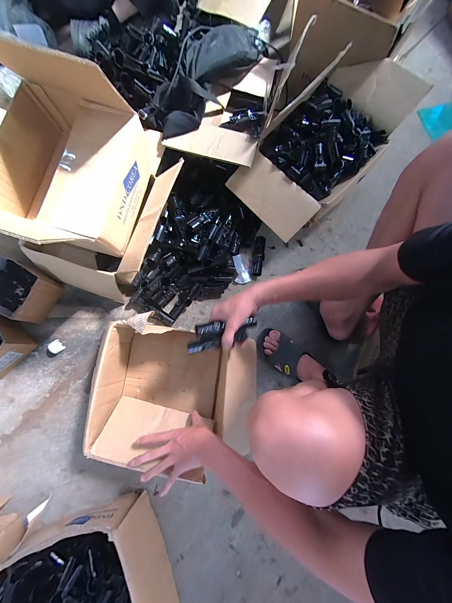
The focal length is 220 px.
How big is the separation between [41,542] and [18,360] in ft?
1.46

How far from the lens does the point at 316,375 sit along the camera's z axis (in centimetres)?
53.6

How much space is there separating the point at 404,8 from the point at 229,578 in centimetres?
188.0

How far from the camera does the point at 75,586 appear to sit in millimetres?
445

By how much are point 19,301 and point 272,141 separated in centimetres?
91.4

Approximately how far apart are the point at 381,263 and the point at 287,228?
32.8 cm

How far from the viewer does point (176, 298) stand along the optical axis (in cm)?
69.5

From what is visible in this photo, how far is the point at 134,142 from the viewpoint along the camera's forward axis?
0.52m

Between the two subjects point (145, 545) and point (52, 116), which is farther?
point (52, 116)

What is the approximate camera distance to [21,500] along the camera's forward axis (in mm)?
577

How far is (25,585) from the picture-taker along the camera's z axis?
45.0cm

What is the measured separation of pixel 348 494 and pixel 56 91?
0.88 m

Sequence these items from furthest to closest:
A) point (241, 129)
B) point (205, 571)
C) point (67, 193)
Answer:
point (241, 129)
point (205, 571)
point (67, 193)

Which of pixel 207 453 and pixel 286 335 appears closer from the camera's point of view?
pixel 207 453

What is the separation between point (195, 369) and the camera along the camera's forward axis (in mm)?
638

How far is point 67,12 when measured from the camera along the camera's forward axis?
79.6cm

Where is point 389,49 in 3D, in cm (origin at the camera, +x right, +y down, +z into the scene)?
(47.4, -72.8, 62.8)

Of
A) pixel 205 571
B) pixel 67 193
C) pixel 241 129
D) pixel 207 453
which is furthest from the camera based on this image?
pixel 241 129

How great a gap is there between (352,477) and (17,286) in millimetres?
942

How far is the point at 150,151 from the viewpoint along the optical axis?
59.1 cm

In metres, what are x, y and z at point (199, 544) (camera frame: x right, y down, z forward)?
(-0.068, 0.624, 0.558)

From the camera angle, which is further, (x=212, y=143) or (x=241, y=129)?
(x=241, y=129)

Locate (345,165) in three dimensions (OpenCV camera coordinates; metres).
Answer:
(0.344, -0.391, 0.625)
